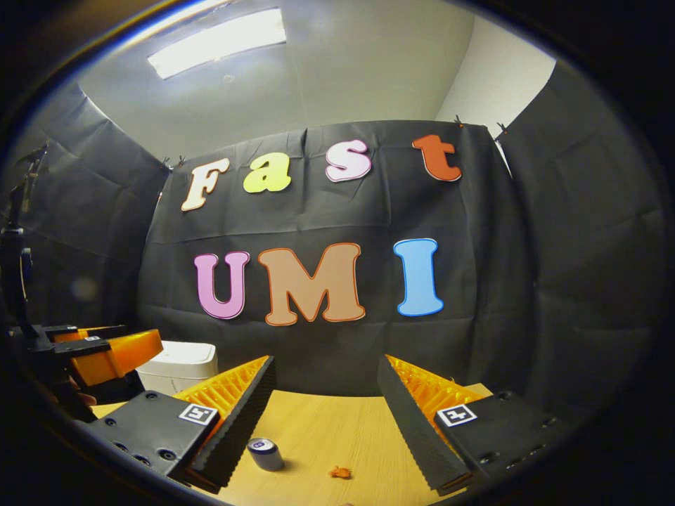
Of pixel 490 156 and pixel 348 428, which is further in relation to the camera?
pixel 490 156

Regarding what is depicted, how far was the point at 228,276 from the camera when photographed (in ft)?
2.401

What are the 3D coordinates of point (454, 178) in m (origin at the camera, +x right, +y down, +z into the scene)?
(0.422, -0.313, 0.726)

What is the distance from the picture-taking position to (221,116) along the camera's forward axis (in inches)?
61.89

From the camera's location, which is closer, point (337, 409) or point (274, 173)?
point (337, 409)

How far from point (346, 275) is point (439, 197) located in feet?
1.413

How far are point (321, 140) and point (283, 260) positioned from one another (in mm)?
589

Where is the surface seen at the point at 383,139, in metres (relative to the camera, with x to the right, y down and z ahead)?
(0.189, -0.521, 0.819)

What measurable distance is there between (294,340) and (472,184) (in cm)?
86.1

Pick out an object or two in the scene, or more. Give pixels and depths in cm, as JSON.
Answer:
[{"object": "table", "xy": [331, 429], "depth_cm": 40.7}]

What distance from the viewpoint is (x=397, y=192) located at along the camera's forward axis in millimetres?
721

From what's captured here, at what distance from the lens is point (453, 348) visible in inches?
23.02

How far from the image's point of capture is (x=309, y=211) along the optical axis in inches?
29.33

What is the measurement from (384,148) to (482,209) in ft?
1.429

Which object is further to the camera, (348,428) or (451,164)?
(451,164)

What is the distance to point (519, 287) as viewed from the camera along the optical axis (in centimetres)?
58.8

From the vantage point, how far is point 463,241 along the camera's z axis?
65.6cm

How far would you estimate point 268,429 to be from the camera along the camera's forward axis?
388 millimetres
